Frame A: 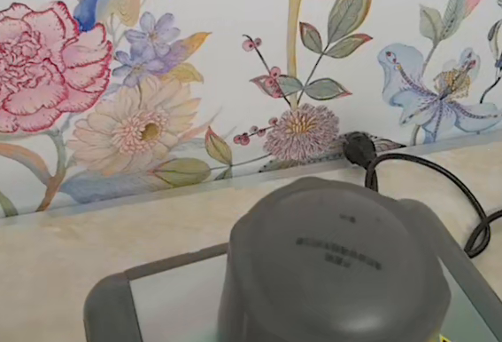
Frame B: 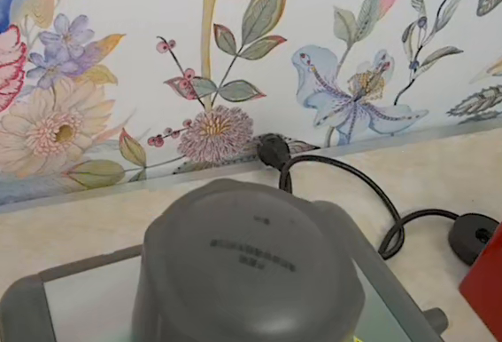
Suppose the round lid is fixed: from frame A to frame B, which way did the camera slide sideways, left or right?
Right
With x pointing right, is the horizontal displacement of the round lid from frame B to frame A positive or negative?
Positive
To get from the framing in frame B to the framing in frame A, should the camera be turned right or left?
Left
